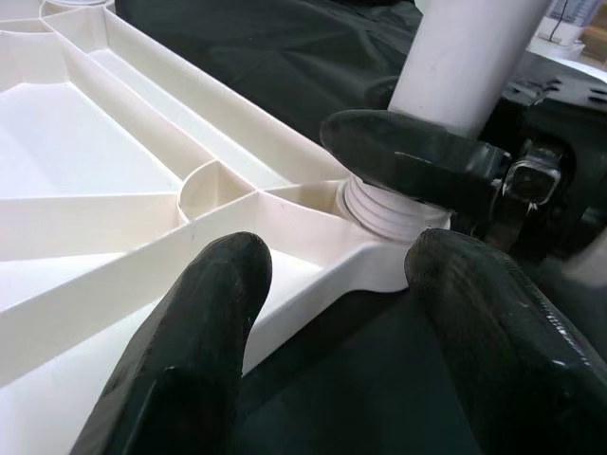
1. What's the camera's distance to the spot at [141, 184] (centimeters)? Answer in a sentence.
Along the camera's viewing axis, the spot at [141, 184] is 19.5 centimeters out.
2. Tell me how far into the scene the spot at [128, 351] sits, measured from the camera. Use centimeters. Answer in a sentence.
The spot at [128, 351] sits 6.2 centimeters from the camera.
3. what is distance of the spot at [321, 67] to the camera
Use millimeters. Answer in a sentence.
The z-distance from the camera to the spot at [321, 67] is 317 millimeters.
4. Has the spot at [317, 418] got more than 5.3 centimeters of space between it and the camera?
yes
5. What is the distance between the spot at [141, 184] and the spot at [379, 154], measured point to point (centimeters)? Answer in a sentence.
In the real scene, the spot at [141, 184] and the spot at [379, 154] are separated by 13.2 centimeters, point to point.
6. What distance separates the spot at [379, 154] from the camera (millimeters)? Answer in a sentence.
The depth of the spot at [379, 154] is 116 millimeters.
